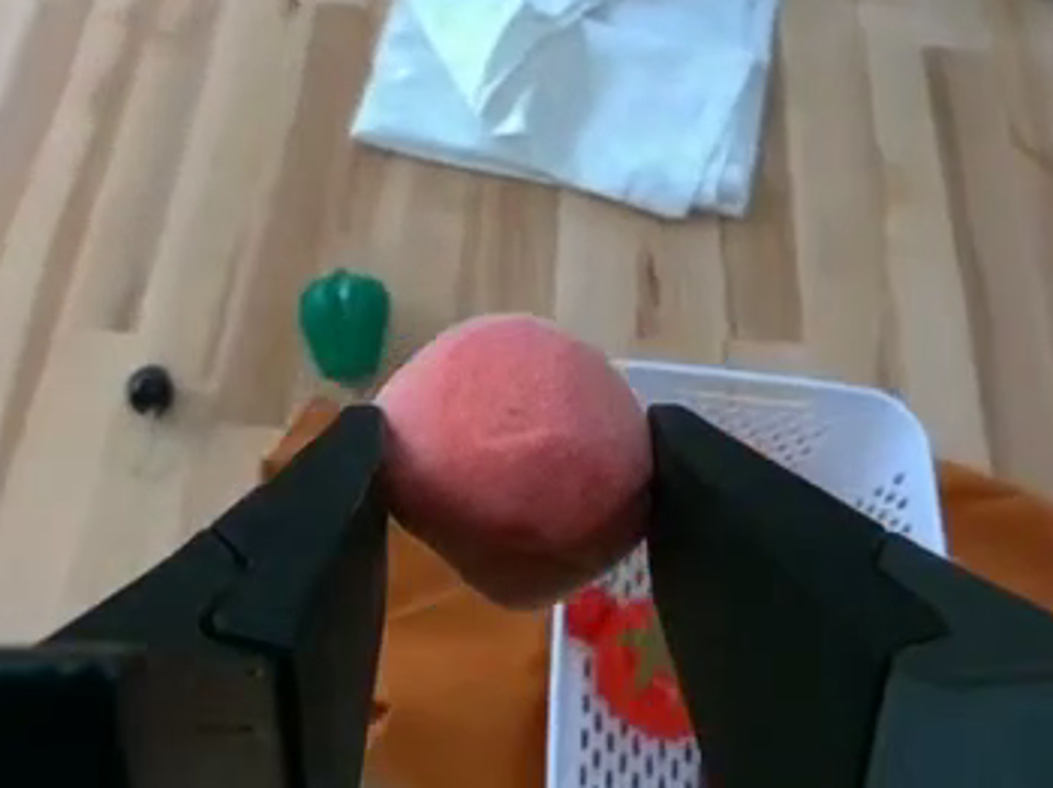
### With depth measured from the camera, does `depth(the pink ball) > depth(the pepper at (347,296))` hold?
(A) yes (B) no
B

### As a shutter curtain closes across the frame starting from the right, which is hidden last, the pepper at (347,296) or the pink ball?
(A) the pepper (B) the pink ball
A

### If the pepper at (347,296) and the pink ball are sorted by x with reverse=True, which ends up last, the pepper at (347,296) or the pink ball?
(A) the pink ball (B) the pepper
B

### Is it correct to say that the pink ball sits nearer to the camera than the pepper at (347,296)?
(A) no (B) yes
B

